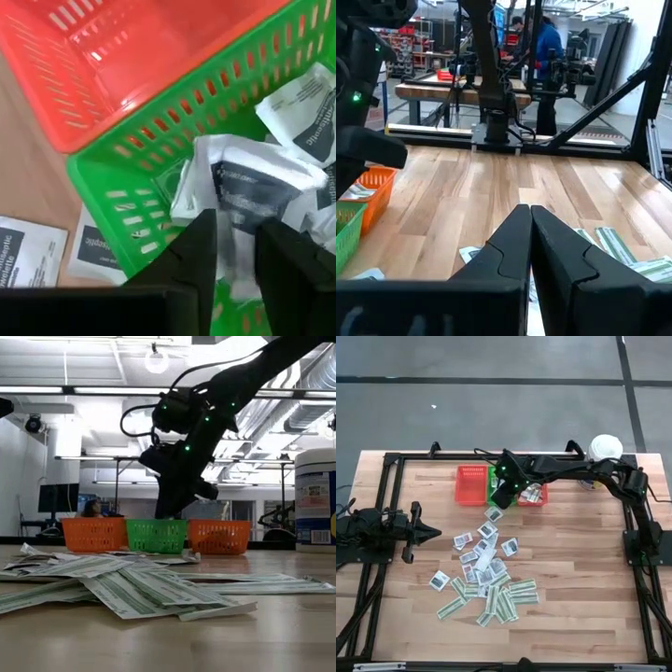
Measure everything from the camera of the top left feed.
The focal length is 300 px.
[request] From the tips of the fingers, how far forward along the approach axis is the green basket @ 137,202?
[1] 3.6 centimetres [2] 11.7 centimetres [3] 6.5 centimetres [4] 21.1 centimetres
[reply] [1]
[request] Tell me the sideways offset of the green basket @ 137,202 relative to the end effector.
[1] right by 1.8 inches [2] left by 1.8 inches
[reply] [2]
